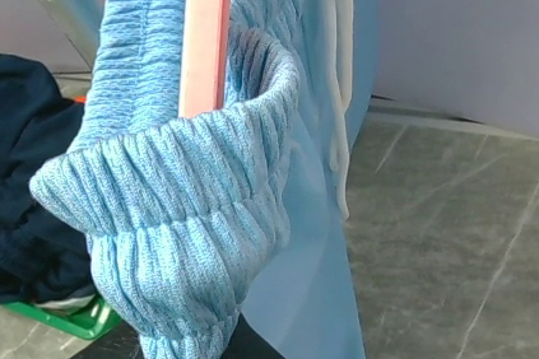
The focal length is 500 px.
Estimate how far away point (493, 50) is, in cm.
44.4
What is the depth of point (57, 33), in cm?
61.1
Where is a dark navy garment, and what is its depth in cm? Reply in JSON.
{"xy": [10, 121], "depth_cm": 52.2}
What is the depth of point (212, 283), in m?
0.081
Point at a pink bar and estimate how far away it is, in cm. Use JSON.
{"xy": [203, 49], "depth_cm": 9.2}
